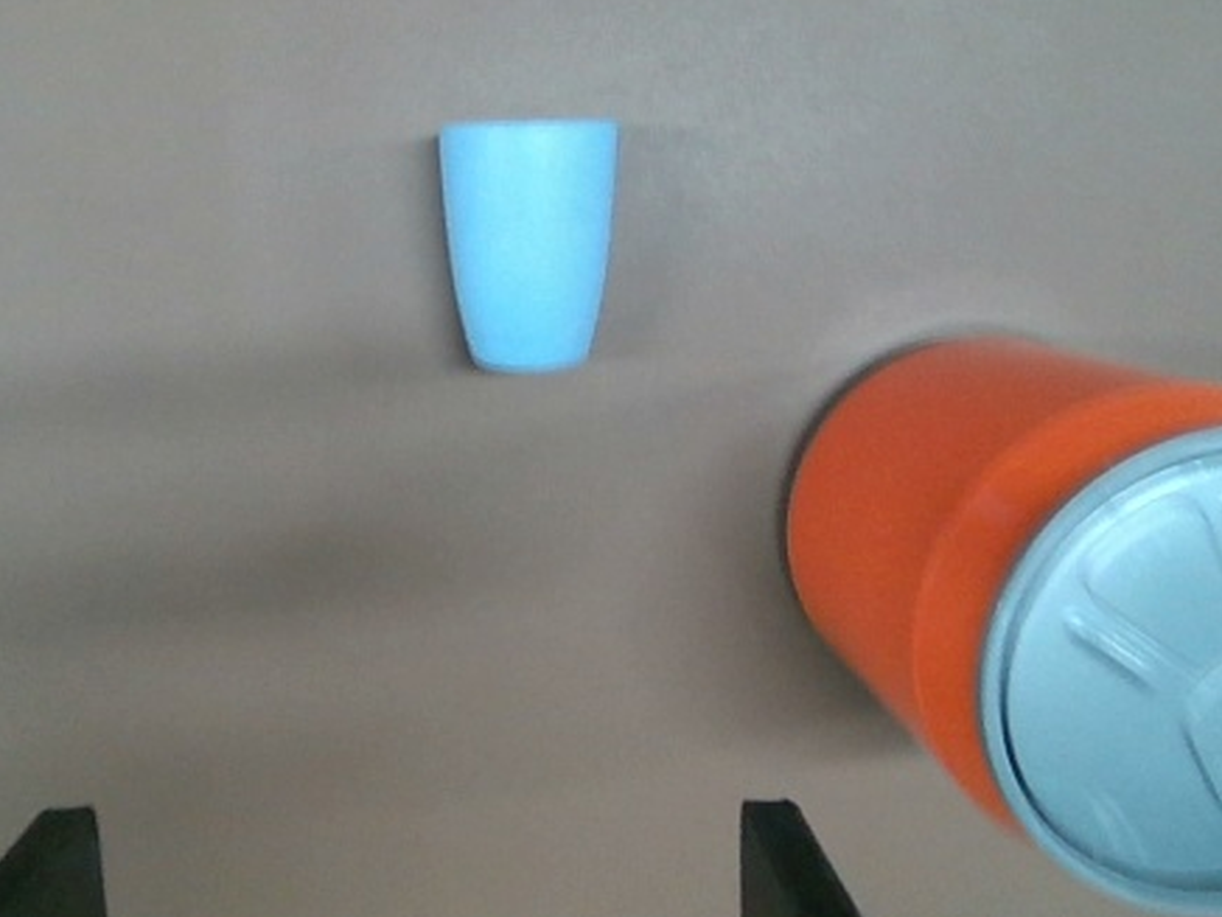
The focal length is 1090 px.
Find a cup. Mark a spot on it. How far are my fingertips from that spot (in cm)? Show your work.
Where the fingertips would meet: at (423, 820), depth ≈ 16.4 cm
Cup: at (528, 183), depth ≈ 44.9 cm
Forward = object depth − fingertip depth = 44.9 − 16.4 = 28.5 cm
Right of the fingertips ≈ 2.5 cm
Down from the fingertips ≈ -15.9 cm
Straight-line distance = √(forward² + right² + down²) = √(28.5² + 2.5² + (-15.9)²) = 32.7 cm
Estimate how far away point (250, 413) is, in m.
0.537
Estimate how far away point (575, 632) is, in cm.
55.7
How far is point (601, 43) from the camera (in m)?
0.507
